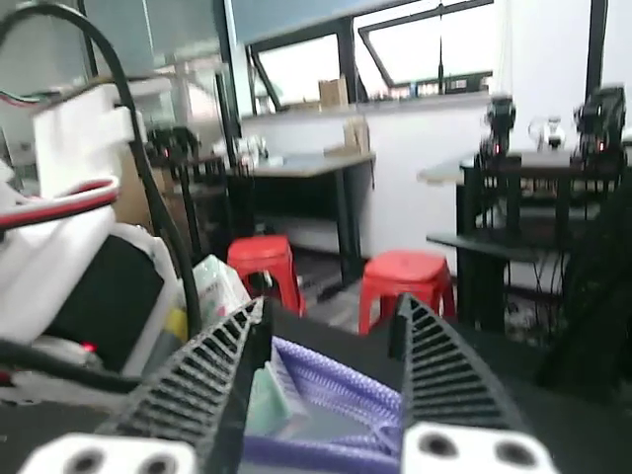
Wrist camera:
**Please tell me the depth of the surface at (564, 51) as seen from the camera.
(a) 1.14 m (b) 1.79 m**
b

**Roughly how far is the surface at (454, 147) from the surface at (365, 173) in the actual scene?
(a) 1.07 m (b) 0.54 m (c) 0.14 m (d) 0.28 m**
b

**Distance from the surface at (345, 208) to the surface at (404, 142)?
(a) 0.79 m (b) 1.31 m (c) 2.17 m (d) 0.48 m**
d

